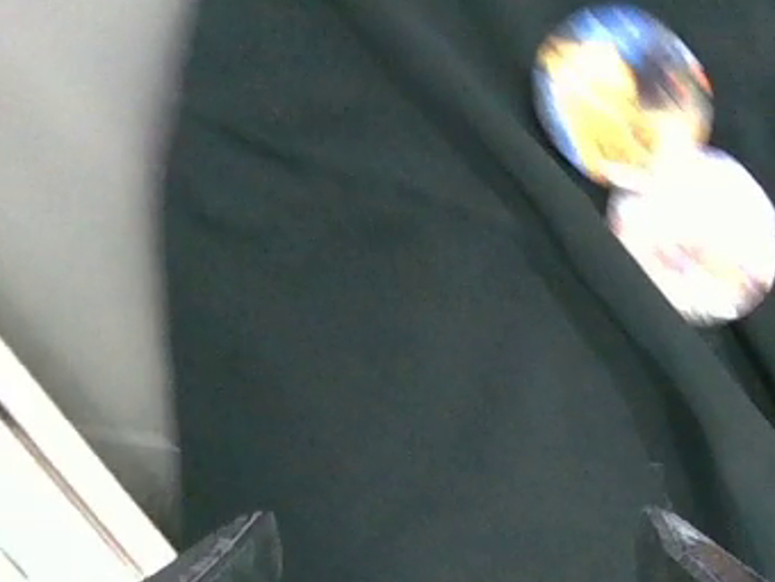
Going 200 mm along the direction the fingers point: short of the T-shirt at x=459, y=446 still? nope
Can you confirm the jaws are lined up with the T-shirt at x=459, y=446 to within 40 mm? nope
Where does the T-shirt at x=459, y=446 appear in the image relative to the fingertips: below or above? above
